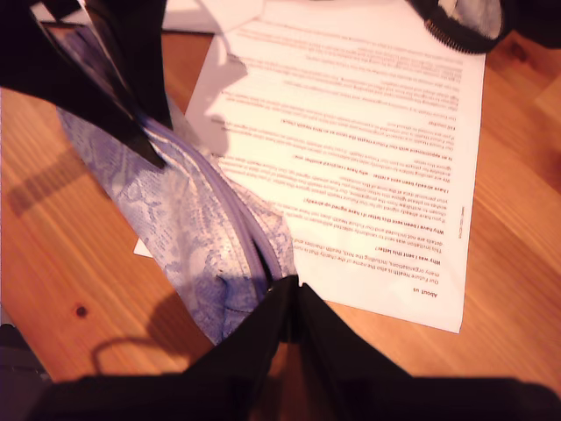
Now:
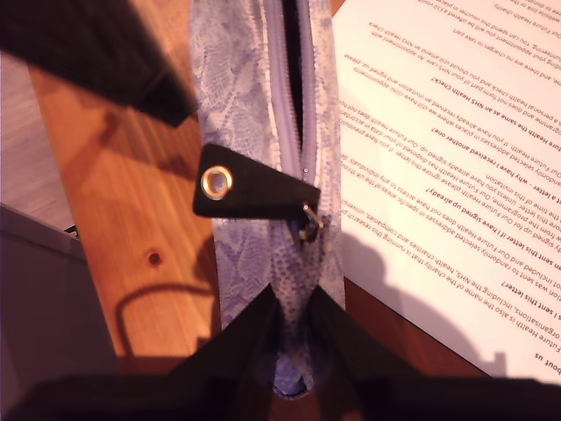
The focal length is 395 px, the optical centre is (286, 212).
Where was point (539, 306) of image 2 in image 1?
[404, 255]
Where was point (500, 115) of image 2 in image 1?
[334, 133]
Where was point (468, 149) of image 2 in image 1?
[321, 163]
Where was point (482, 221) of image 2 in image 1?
[348, 210]
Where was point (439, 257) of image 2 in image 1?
[328, 245]
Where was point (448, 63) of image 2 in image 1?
[288, 106]
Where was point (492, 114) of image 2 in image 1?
[329, 134]
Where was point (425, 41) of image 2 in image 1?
[268, 95]
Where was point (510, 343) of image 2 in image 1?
[394, 287]
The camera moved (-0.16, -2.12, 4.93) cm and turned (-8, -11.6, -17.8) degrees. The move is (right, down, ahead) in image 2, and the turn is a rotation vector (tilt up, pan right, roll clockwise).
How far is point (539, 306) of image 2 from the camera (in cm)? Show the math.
In image 1: (404, 255)
Lens distortion: small
With the camera's turn undone = (404, 255) rotated by (8, 11.6, 17.8) degrees = (483, 251)
Parallax in x = 483 - 539 = -56 px
Pixels from centre = 483 - 286 = 197 px
Depth = (focal length · move right - pixels from centre · move ahead) / parallax = (395 · (-0.16) - 197 · 4.93) / (-56) = (-63.2 - 971.21) / (-56) = -1034.41 / (-56) = 18.5 cm
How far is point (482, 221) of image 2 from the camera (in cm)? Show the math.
In image 1: (348, 210)
Lens distortion: small
With the camera's turn undone = (348, 210) rotated by (8, 11.6, 17.8) degrees = (440, 187)
Parallax in x = 440 - 482 = -42 px
Pixels from centre = 440 - 286 = 154 px
Depth = (focal length · move right - pixels from centre · move ahead) / parallax = (395 · (-0.16) - 154 · 4.93) / (-42) = (-63.2 - 759.22) / (-42) = -822.42 / (-42) = 19.6 cm
